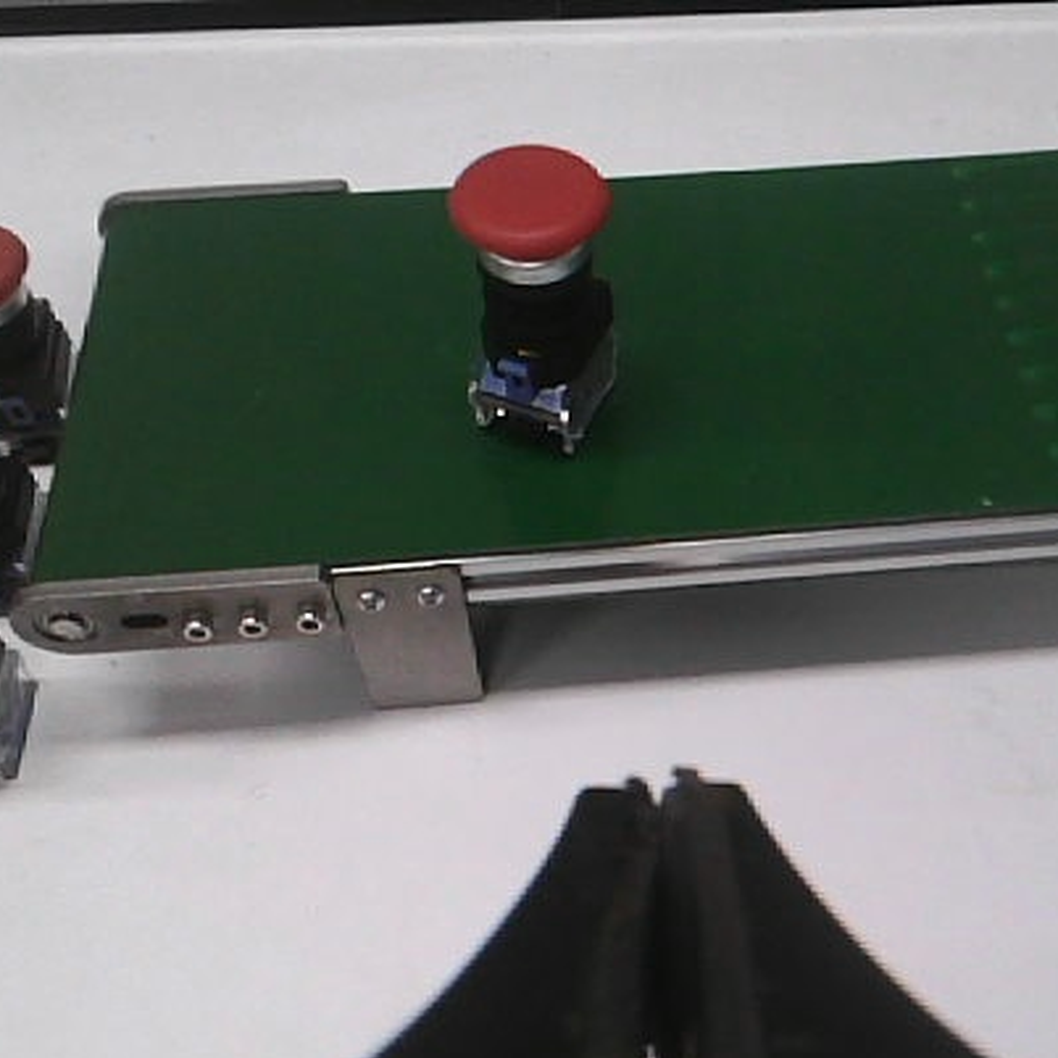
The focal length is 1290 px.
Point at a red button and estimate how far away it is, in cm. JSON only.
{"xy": [530, 203], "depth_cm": 31.4}
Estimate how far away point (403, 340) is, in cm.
38.5
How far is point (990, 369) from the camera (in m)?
0.379
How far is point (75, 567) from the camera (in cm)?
33.5
